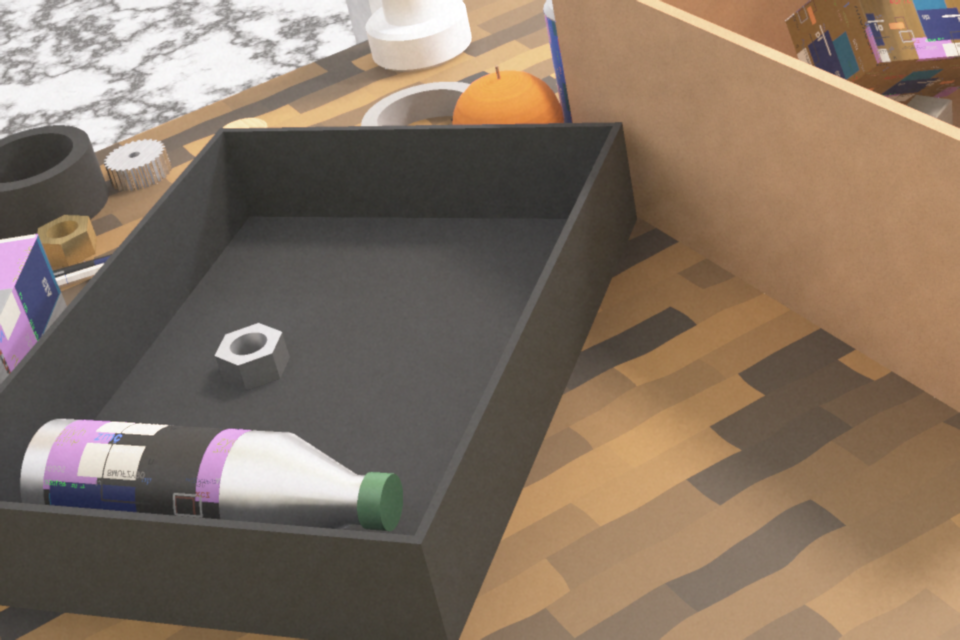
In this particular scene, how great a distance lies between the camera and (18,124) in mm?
3260

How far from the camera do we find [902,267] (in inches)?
33.63

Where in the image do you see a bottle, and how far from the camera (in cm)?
(203, 475), 84.1 cm

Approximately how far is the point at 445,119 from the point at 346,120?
87 mm

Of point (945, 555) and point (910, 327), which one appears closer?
point (945, 555)

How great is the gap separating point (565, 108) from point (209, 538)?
1.636 feet

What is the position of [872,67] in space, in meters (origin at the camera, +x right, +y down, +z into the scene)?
(0.253, -0.163, 1.032)

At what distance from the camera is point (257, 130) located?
114.0 cm

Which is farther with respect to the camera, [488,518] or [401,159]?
[401,159]

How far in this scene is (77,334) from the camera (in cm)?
98.9

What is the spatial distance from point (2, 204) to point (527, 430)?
521 mm

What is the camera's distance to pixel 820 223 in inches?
35.58

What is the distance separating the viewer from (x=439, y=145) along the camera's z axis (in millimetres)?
1098

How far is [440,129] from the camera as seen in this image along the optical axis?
1090 mm

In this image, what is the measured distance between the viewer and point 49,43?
3593 millimetres

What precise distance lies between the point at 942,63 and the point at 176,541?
1.962 ft

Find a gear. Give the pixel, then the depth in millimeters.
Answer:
[137,165], 1257 millimeters

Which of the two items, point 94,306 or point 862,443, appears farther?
point 94,306

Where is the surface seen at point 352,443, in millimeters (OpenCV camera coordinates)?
(-75, 72, 940)
